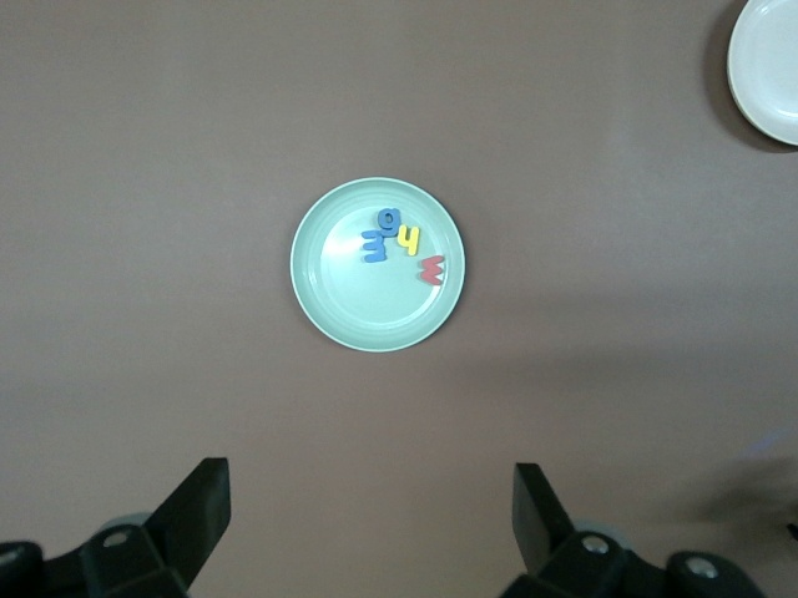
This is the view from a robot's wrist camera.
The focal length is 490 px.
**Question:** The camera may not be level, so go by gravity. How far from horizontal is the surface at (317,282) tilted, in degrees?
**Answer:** 25

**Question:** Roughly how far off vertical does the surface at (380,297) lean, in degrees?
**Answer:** 87

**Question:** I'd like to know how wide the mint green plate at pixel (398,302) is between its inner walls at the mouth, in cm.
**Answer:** 19

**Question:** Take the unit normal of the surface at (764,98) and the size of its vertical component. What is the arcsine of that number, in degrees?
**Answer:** 80

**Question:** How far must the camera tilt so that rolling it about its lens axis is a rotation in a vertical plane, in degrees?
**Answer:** 85

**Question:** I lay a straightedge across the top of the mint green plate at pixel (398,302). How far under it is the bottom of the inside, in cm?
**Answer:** 2

